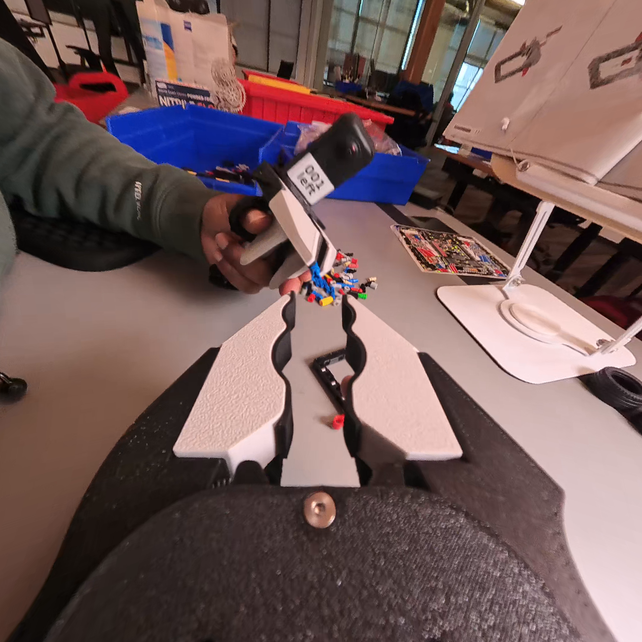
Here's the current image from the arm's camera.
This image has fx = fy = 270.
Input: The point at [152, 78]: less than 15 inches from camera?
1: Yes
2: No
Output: 2
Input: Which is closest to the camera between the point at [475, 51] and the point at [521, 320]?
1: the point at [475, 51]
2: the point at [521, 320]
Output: 2
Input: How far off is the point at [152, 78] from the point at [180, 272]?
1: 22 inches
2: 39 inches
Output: 2
